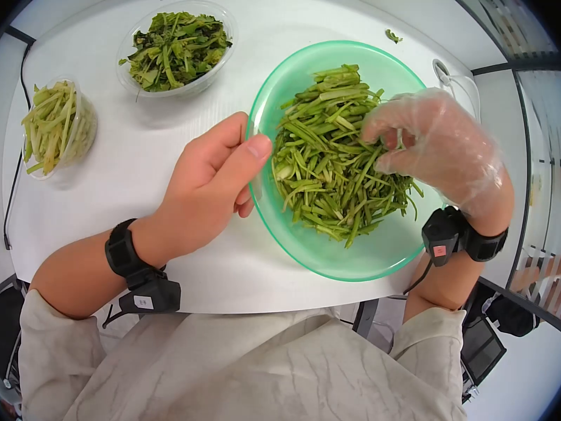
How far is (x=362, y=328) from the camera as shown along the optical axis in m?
0.416

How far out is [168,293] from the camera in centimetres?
16.5

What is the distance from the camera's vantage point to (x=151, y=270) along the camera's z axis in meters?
0.173

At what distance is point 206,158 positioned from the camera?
14.6 centimetres

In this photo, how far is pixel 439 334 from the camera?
0.594 feet

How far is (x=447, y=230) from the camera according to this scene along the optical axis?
147mm

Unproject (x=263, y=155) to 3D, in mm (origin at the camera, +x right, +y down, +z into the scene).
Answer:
(-11, -37, 143)

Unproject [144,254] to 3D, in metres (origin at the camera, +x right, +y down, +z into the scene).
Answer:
(-0.118, 0.037, 0.158)

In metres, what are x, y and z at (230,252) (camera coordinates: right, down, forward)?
(-0.057, 0.048, 0.239)

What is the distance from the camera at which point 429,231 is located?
0.156m

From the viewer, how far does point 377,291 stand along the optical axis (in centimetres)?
29.6

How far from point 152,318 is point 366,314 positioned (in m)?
0.419

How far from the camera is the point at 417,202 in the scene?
9.02 inches
